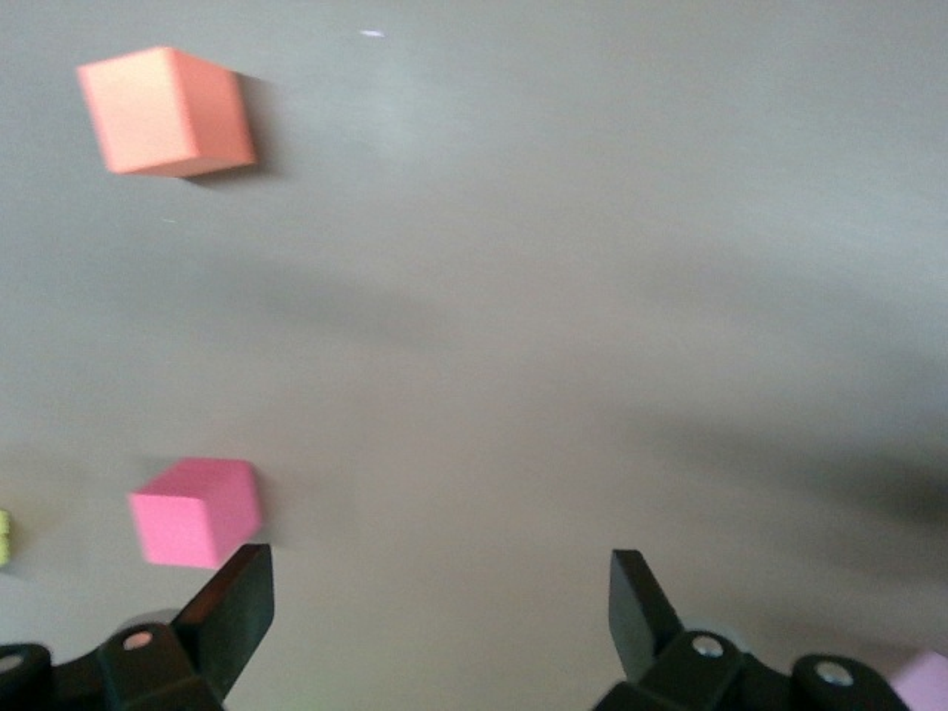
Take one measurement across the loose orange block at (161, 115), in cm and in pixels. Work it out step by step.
True size ≈ 9.2 cm
Endpoints: (95, 132), (244, 96)
Size in pixels = sqrt((244 - 95)^2 + (132 - 96)^2) = 153 px
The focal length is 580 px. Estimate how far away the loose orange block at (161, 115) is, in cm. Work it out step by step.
Depth = focal length * true size / size in pixels = 580 * 9.2 / 153 = 34.9 cm
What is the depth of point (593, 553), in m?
0.429
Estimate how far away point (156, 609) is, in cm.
52.4
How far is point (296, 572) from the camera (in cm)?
48.3
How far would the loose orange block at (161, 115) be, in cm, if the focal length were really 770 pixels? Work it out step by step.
Depth = focal length * true size / size in pixels = 770 * 9.2 / 153 = 46.3 cm
